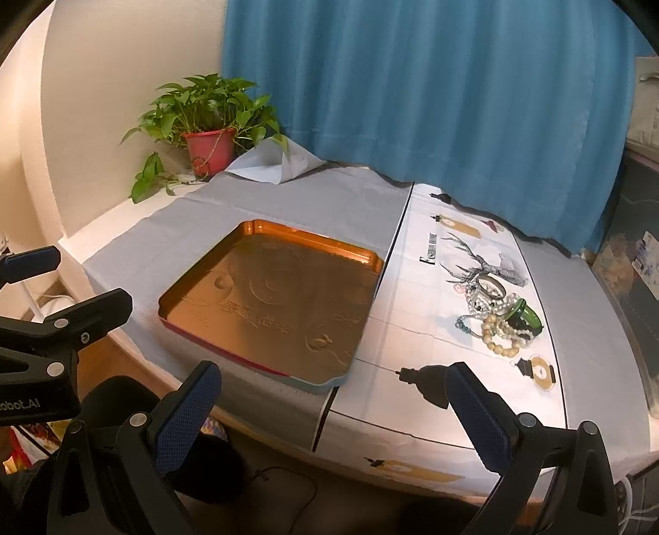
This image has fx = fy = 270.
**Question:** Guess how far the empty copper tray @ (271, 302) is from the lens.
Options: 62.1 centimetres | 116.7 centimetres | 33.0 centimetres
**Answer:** 33.0 centimetres

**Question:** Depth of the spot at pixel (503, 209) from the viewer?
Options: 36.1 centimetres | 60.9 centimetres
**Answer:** 60.9 centimetres

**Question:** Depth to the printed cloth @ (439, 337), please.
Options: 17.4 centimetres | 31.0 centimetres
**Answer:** 31.0 centimetres

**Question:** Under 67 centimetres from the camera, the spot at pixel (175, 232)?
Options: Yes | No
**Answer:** Yes

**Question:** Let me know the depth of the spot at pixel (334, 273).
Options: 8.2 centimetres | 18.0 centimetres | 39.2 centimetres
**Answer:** 39.2 centimetres

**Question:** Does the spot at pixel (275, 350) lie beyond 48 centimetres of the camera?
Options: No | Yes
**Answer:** No

